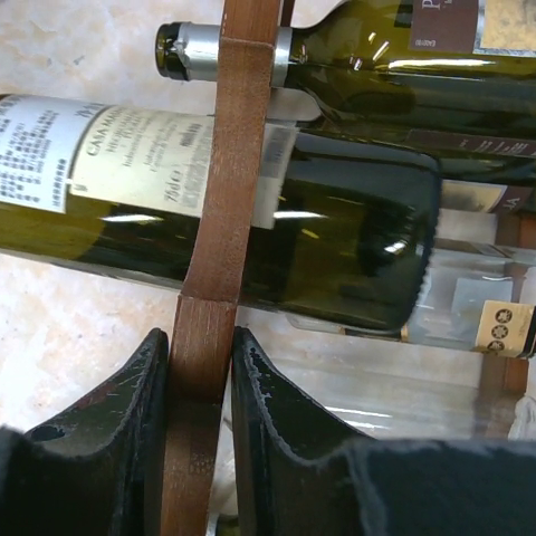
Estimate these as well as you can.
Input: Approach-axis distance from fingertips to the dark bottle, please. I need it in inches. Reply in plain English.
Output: The axial distance from the jaws to the dark bottle is 5.2 inches.
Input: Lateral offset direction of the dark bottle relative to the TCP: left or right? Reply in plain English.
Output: To line up with the dark bottle, the gripper must shift right.
